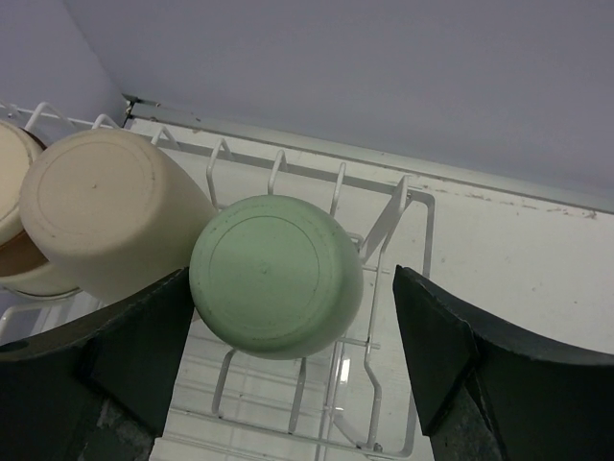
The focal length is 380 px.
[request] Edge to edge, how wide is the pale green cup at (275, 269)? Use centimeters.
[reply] Best guess: 6.0 centimeters.
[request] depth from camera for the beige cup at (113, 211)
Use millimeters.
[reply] It's roughly 131 millimeters from the lens.
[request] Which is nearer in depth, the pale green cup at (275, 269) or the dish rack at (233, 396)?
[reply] The pale green cup is closer to the camera.
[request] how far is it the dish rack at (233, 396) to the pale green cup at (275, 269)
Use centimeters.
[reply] About 34.6 centimeters, straight-line.
